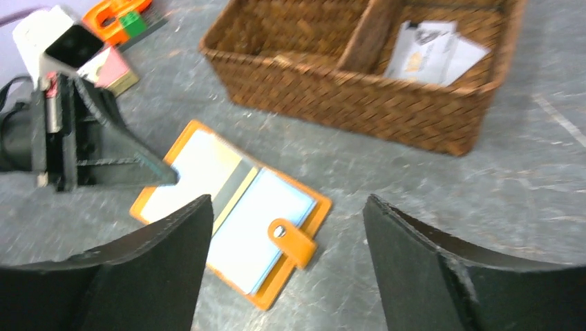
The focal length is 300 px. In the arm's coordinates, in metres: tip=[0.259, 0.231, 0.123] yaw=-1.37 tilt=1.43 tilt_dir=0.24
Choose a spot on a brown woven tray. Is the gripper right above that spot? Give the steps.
Brown woven tray: at (296, 52)
Going straight down, the gripper lands at: (324, 255)
Offset right in the image ~ -0.020 m
Offset up in the image ~ 0.243 m
Image right, in the arm's axes = (cos(yaw), sin(yaw)) = (cos(-1.37), sin(-1.37)) = (0.199, -0.980)
Image up, in the arm's axes = (-sin(yaw), cos(yaw)) = (0.980, 0.199)
Move = offset right * image right + offset up * image up = -0.020 * (0.199, -0.980) + 0.243 * (0.980, 0.199) = (0.234, 0.068) m
Target = tip + move = (0.259, 0.231) + (0.234, 0.068) = (0.493, 0.299) m
Length of the move = sqrt(0.234**2 + 0.068**2) = 0.244 m
Lined up (within 0.02 m)? 0.244 >= 0.02, so no
